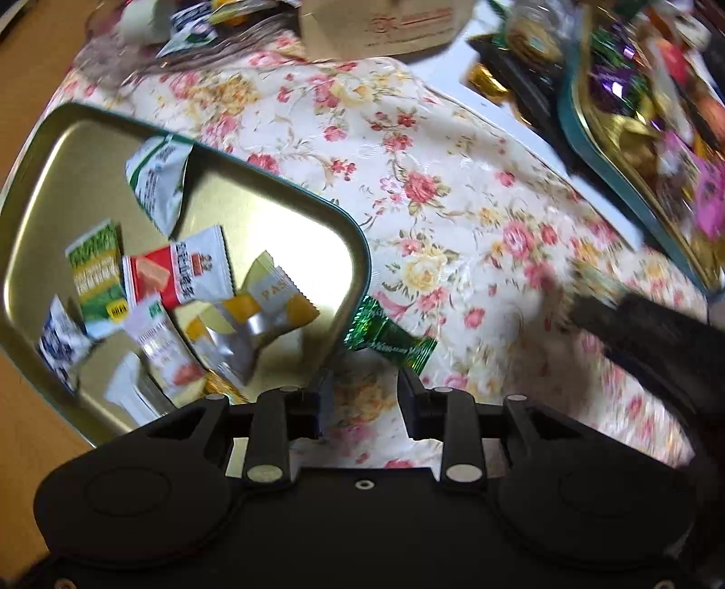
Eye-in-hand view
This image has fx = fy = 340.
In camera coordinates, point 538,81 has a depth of 197 mm.
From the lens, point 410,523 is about 48 mm away.
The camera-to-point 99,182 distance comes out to 181 mm.
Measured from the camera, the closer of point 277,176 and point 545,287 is point 277,176.
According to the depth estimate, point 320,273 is 200 mm from the camera.
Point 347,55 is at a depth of 197 mm.
